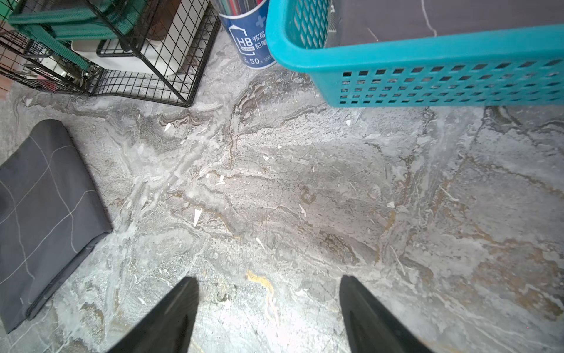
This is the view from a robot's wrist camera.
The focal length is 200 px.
the teal basket near (427,54) forward distance from tips along the approach axis	2.2 in
jaw alignment to the teal basket near (427,54)	3.1 in right / 3.7 in up
